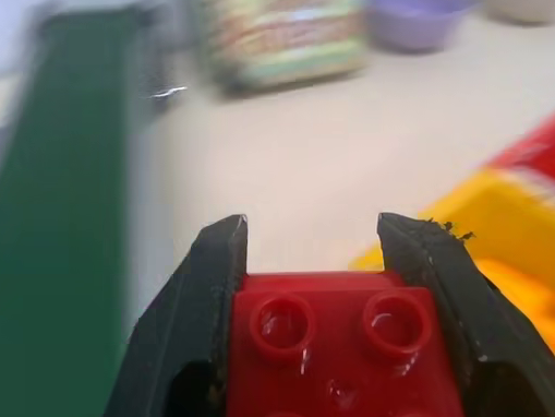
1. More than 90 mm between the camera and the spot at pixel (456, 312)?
No.
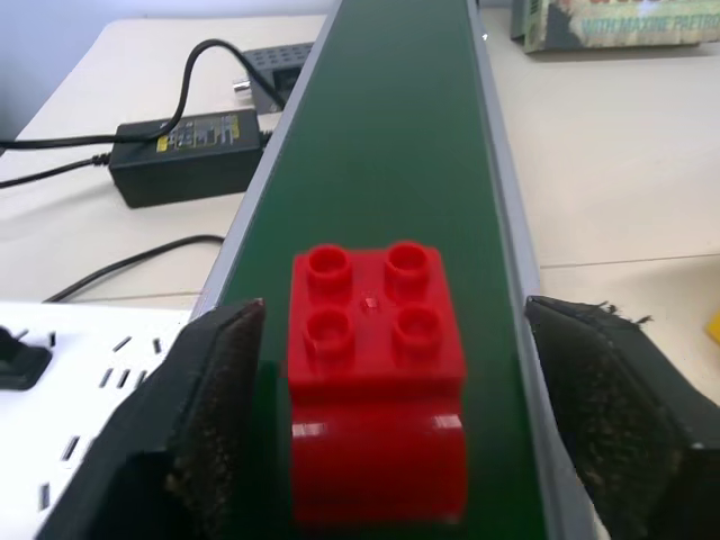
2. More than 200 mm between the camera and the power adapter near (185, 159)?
Yes.
